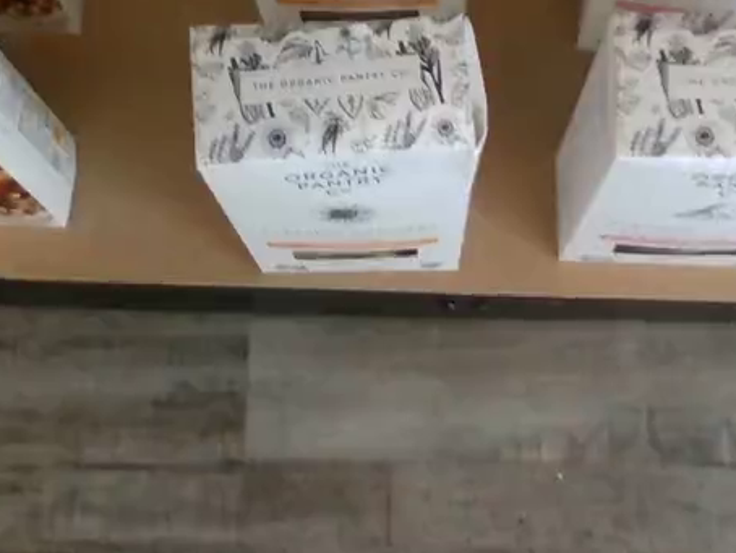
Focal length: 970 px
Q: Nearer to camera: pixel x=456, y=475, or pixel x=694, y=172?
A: pixel x=694, y=172
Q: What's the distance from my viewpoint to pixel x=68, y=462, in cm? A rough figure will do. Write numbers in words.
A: sixty-four centimetres
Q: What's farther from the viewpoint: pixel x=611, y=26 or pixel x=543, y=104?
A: pixel x=543, y=104
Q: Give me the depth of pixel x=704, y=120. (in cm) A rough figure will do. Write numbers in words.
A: forty-one centimetres
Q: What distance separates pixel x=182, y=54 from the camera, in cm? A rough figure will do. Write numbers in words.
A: sixty-three centimetres
